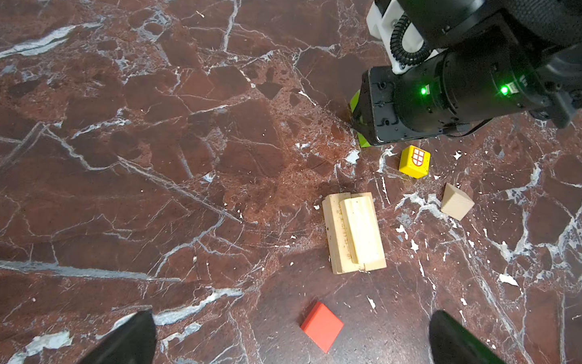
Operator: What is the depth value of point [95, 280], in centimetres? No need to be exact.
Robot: about 25 cm
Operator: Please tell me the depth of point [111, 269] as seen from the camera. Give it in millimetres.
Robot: about 258 mm
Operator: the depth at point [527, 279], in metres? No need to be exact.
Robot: about 0.35 m
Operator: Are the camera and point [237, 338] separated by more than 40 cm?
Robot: no
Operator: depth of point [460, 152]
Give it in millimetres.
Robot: about 375 mm
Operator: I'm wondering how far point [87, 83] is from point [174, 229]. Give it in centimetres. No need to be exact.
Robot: about 18 cm
